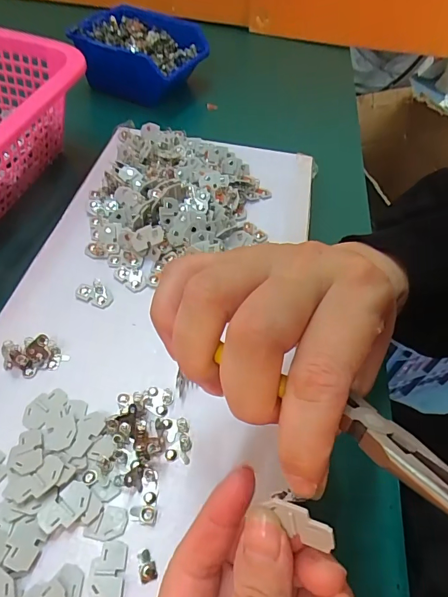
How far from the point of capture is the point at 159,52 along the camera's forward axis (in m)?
0.491

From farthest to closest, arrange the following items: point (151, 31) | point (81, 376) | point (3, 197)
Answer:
point (151, 31)
point (3, 197)
point (81, 376)

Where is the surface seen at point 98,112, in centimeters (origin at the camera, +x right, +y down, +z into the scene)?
(-16.5, -24.3, 54.3)

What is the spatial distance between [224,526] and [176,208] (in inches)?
9.79

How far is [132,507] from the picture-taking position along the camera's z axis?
0.211 m

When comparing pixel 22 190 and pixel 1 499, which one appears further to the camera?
pixel 22 190

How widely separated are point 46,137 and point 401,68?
131.0cm

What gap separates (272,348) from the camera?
127mm

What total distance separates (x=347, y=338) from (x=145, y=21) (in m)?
0.553

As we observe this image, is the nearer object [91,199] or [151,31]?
[91,199]

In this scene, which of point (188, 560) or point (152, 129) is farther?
point (152, 129)

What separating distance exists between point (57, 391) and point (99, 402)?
1.05 inches

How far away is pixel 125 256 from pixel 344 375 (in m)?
0.230

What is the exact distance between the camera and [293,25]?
0.648m

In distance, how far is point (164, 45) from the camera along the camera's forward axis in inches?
19.63

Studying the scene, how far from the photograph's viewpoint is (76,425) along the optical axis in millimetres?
233

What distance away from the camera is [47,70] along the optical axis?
40.1 centimetres

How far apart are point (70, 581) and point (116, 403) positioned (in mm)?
90

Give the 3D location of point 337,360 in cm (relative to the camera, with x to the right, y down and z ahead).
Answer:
(3.5, 1.9, 12.9)

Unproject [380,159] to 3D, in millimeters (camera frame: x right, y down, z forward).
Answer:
(412, -366, 1103)

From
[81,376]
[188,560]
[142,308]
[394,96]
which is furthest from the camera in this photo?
[394,96]

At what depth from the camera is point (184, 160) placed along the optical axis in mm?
392

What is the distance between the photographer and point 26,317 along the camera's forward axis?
282mm
